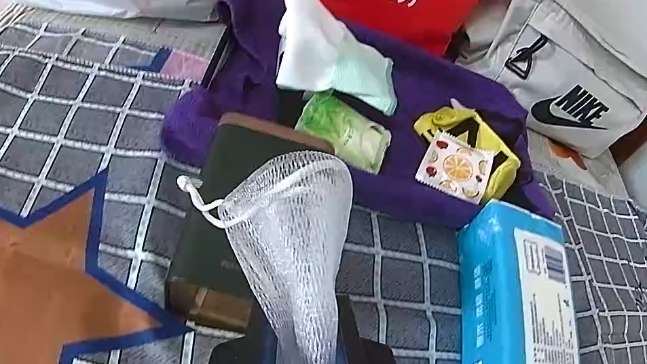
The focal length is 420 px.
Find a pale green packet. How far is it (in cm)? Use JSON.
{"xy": [347, 135], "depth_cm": 33.0}
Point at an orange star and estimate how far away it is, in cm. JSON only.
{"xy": [28, 295], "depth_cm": 21.3}
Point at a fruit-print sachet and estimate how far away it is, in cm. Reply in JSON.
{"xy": [459, 169], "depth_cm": 36.2}
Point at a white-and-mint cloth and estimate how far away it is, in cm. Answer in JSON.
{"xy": [327, 57], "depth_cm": 32.4}
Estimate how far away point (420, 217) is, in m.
0.329
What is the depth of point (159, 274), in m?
0.249
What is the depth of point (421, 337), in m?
0.285
